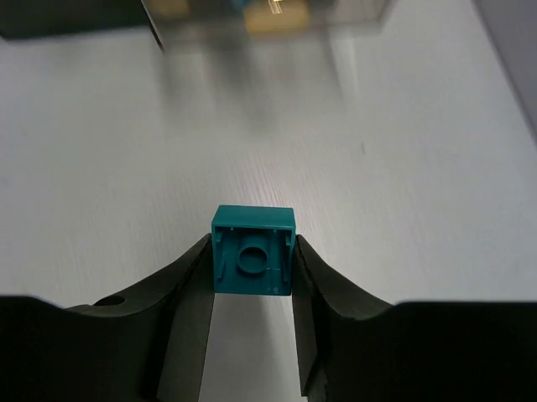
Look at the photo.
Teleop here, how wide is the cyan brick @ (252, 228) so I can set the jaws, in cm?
3 centimetres
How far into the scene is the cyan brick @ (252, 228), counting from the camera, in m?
0.12 metres
